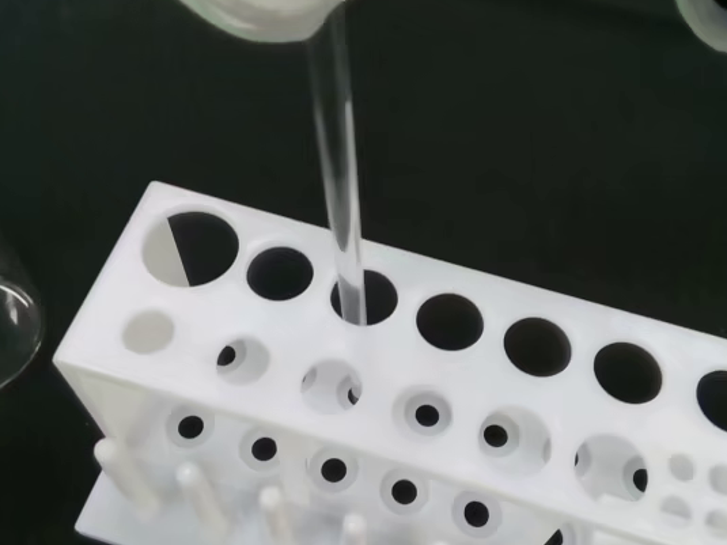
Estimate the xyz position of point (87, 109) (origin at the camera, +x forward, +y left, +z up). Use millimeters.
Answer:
(420, 136, 81)

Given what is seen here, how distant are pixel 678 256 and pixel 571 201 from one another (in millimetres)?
55

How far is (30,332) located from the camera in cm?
34.6

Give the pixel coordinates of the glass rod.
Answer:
[339,182]

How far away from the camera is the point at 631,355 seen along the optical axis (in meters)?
0.317

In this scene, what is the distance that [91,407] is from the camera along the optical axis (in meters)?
0.288

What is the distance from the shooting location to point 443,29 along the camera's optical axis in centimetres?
45.3

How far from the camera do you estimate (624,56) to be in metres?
0.445

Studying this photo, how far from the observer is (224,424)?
1.093 feet

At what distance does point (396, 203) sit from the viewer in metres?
0.396

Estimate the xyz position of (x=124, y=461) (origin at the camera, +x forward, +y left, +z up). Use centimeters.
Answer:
(26.9, 7.6, -6.1)

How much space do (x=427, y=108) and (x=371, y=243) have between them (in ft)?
0.540

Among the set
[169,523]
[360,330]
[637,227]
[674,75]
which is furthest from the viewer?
[674,75]

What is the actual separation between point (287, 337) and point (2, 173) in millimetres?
210

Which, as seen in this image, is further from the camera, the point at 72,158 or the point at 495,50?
the point at 495,50

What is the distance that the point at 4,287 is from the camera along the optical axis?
12.64 inches

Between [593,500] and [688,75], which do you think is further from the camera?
[688,75]

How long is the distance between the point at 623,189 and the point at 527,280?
7.2 centimetres
